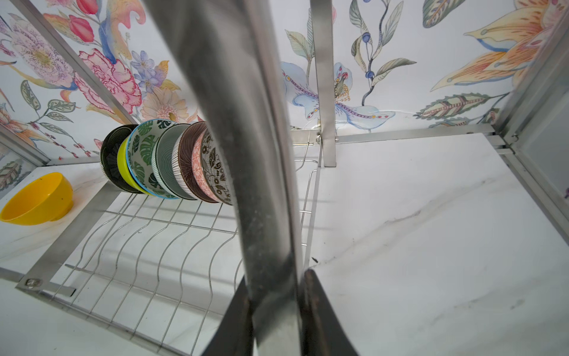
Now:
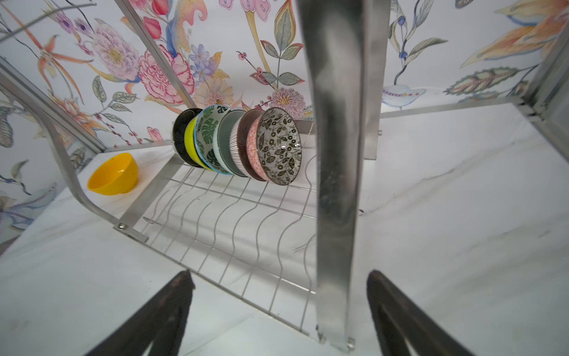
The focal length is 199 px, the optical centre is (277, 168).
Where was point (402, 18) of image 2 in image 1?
[366, 34]
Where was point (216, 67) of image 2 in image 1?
[164, 77]
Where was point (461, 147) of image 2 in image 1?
[429, 183]
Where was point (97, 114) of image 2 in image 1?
[32, 123]
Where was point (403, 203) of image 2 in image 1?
[363, 252]
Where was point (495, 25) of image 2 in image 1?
[465, 49]
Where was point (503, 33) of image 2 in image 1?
[474, 58]
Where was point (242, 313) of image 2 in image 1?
out of view
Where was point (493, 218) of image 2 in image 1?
[461, 279]
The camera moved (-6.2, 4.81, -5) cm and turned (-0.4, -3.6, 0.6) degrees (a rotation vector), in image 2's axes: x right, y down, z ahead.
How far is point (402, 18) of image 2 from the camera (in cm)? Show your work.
Same point in image 1: (366, 34)
Lens distortion: small, but non-square pixels can throw off triangulation
Depth ≈ 34.0 cm
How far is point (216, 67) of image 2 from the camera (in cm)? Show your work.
Same point in image 1: (164, 77)
Lens distortion: small, but non-square pixels can throw off triangulation
Depth ≈ 46.1 cm
